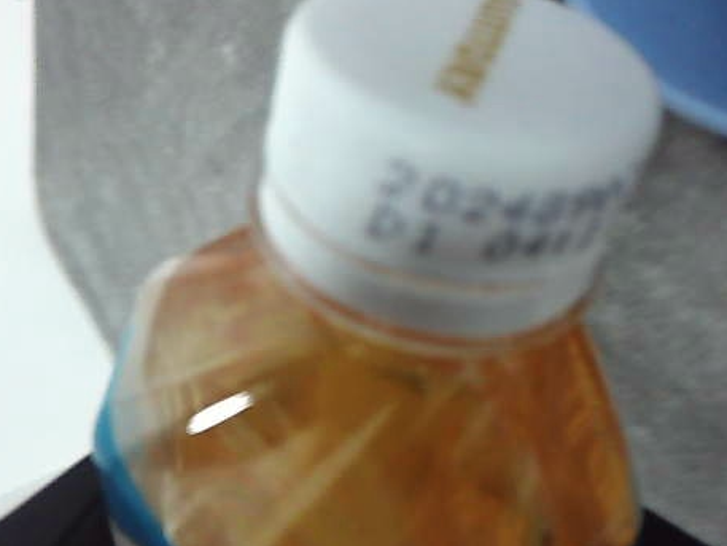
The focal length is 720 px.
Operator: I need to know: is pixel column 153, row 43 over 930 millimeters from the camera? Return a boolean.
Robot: False
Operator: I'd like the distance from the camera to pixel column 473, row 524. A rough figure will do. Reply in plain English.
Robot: It's about 87 millimeters away.
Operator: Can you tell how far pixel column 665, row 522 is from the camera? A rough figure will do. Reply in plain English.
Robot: 84 millimeters, roughly.
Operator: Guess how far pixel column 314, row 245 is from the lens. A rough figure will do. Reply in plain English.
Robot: Estimated at 215 millimeters.
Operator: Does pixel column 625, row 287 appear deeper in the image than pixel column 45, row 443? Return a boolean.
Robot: False
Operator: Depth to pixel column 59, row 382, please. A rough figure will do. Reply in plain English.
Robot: 810 millimeters from the camera.
